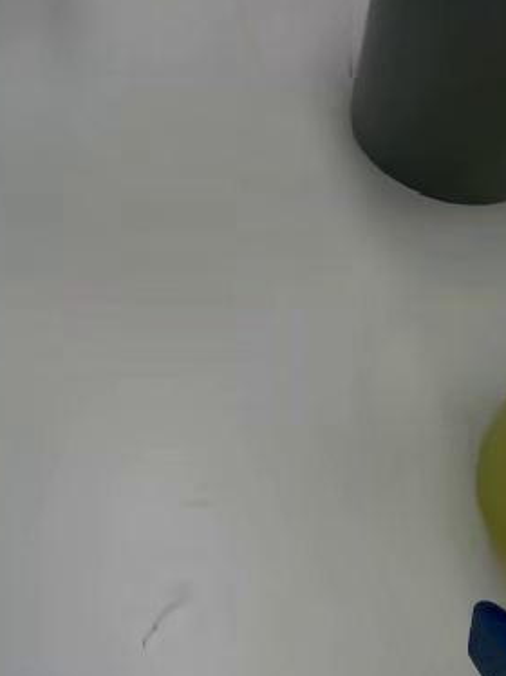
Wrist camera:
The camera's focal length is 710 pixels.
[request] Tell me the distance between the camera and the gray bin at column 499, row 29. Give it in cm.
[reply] 40.9 cm
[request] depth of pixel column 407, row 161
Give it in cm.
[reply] 51.4 cm
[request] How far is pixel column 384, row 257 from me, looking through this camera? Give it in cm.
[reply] 49.3 cm
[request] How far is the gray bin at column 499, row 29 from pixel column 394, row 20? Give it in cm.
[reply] 7.2 cm
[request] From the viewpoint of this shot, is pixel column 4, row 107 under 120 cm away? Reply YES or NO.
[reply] YES
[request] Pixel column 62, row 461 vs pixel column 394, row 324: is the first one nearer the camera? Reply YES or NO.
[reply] YES
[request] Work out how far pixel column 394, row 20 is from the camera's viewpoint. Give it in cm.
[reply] 45.7 cm
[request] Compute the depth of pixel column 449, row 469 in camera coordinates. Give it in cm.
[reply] 41.4 cm
